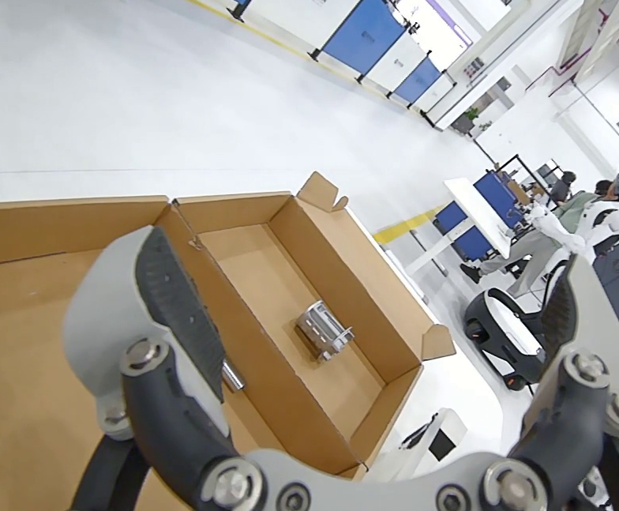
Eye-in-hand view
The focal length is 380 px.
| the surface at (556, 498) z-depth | 59 mm |
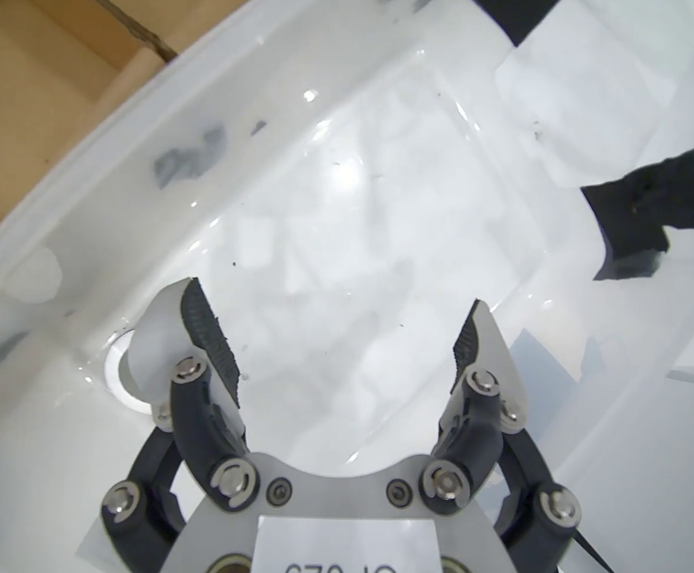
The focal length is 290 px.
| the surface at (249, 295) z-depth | 154 mm |
